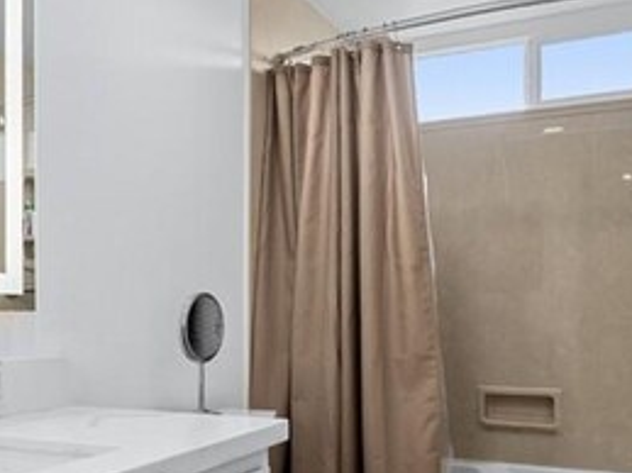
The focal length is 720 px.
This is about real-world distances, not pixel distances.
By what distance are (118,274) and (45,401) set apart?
1.29 feet

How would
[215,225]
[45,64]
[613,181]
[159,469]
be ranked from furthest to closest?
[613,181] > [215,225] > [45,64] > [159,469]

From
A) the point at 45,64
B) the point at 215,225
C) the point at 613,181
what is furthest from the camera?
the point at 613,181

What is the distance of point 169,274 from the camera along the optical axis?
6.58ft

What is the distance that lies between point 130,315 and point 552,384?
6.04 ft

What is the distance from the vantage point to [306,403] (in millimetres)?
2334

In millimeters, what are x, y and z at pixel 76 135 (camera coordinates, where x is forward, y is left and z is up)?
(1711, 561, 230)

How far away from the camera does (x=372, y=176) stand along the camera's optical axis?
237cm

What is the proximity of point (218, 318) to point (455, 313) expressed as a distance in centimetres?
151

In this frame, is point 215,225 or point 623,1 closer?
point 215,225

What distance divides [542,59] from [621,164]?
0.59 meters

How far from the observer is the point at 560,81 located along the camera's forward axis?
3.10 m

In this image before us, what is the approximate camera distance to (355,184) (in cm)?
242

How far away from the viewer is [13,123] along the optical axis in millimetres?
1560

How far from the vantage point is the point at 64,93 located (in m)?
1.69

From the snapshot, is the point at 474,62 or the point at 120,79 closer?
the point at 120,79

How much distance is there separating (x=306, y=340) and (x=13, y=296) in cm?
108

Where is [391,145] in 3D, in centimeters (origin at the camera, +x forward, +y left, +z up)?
(238, -25, 29)

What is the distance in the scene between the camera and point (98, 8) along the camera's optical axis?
5.99ft

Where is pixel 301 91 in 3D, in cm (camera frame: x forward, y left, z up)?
(254, 5, 49)

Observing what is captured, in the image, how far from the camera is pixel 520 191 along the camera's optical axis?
3.04 metres

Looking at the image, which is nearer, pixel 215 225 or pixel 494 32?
pixel 215 225

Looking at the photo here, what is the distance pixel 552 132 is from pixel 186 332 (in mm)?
1906
